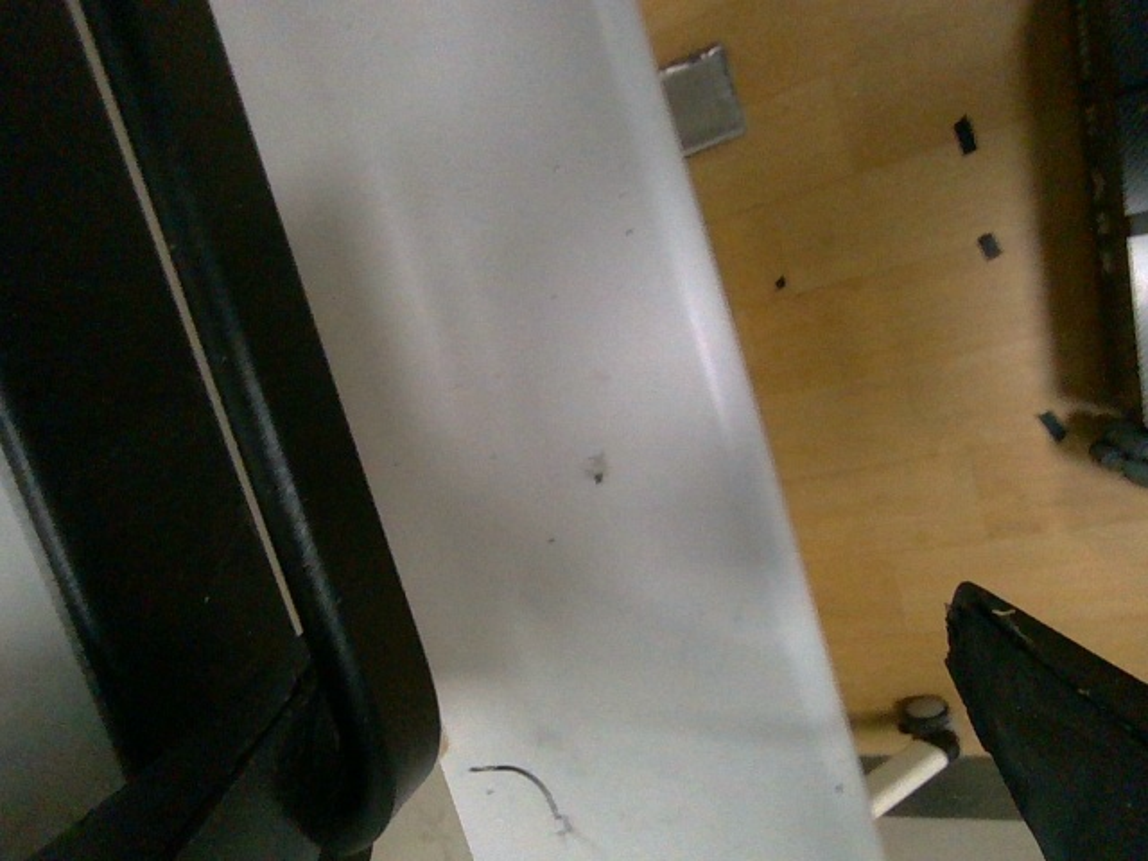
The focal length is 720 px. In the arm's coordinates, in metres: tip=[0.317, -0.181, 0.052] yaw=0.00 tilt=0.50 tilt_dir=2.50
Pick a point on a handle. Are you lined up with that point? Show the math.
Handle: pixel (343, 720)
Spot straight below the gripper: (860, 315)
Offset right in the image ≈ -0.024 m
Offset up in the image ≈ -0.008 m
Image right, in the arm's axes = (cos(yaw), sin(yaw)) = (cos(0.00), sin(0.00)) = (1.000, 0.000)
Image up, in the arm's axes = (-sin(yaw), cos(yaw)) = (0.000, 1.000)
Move = offset right × image right + offset up × image up = -0.024 × (1.000, 0.000) + (-0.008) × (0.000, 1.000) = (-0.024, -0.008) m
New position = tip + move = (0.317, -0.181) + (-0.024, -0.008) = (0.293, -0.189) m
Distance to move = √((-0.024)² + (-0.008)²) = 0.025 m
Lined up (within 0.02 m)? 0.025 ≥ 0.02, so no
